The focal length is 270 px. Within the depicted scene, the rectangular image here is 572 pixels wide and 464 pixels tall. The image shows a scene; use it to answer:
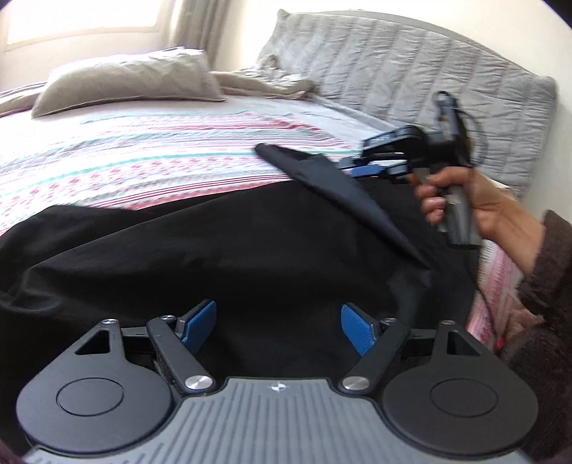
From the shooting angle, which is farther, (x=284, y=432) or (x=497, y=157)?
(x=497, y=157)

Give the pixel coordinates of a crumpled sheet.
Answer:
(272,82)

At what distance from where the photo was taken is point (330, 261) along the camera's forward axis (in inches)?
8.62

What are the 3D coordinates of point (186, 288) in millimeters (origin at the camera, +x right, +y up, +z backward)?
(-60, -29, -167)

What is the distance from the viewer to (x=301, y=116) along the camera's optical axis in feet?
2.788

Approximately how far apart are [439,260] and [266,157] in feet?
0.966

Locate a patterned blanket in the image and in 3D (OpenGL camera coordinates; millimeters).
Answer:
(142,160), at (-183, 112, -315)

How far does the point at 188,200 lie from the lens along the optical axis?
24.9 cm

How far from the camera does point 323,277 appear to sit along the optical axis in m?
0.201

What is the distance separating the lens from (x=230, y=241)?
8.09 inches

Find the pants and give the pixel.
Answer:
(322,172)

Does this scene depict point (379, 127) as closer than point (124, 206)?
No

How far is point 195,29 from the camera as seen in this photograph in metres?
1.719

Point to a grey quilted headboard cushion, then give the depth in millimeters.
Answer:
(410,71), 890 millimeters

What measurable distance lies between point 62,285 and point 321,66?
4.949ft

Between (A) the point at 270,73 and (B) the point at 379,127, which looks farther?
(A) the point at 270,73

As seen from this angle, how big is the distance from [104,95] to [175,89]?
0.766 ft

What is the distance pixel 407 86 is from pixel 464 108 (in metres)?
0.272

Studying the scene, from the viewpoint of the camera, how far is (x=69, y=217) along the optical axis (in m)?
0.178

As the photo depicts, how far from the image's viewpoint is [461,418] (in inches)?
1.55

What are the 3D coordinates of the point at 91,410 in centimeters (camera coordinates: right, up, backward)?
(-4.3, -3.9, -4.1)
